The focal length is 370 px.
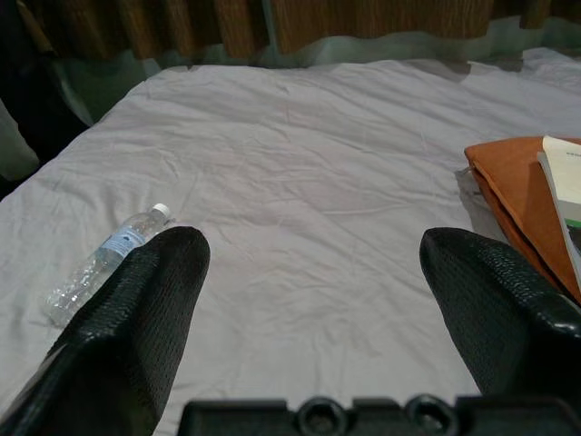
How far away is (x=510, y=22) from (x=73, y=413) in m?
1.123

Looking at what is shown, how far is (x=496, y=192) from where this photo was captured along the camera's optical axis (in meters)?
0.445

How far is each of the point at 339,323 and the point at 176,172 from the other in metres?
0.415

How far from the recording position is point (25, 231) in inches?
22.22

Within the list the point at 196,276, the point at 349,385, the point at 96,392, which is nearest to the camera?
the point at 96,392

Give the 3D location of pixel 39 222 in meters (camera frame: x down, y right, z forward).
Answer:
(0.013, -0.397, 0.576)

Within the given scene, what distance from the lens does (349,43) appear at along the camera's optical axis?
97.5 cm

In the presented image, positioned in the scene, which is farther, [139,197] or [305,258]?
[139,197]

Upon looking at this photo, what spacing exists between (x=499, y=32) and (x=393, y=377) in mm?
931

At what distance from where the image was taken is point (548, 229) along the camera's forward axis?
34.4cm

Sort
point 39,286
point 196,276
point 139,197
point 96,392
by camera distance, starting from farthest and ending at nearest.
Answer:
point 139,197, point 39,286, point 196,276, point 96,392

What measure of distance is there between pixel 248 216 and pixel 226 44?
0.598m

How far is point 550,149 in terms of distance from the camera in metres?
0.399

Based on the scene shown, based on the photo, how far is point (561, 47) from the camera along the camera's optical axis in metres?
0.894

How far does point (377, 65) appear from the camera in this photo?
95.5 cm

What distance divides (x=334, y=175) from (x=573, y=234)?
376 mm

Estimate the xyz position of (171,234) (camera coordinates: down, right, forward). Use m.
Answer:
(0.005, -0.029, 0.090)

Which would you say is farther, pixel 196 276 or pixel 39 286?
pixel 39 286

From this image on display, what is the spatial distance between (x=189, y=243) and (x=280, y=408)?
0.161ft

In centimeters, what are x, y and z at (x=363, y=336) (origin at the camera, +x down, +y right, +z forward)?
(12.5, 7.5, 37.7)

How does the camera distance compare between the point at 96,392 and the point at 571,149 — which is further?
the point at 571,149

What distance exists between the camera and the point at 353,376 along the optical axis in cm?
34.6

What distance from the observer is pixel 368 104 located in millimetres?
806
